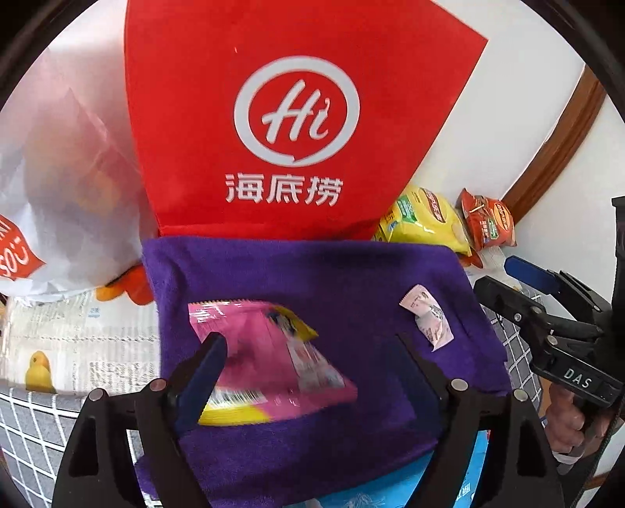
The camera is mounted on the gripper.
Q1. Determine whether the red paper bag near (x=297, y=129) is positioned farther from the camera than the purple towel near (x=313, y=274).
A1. nope

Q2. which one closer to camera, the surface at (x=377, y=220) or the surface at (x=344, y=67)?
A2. surface at (x=344, y=67)

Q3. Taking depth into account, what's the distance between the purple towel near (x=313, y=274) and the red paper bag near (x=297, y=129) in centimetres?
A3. 13.6

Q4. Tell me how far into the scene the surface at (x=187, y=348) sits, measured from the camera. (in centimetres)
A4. 15.5

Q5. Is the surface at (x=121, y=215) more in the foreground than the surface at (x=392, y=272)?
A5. yep

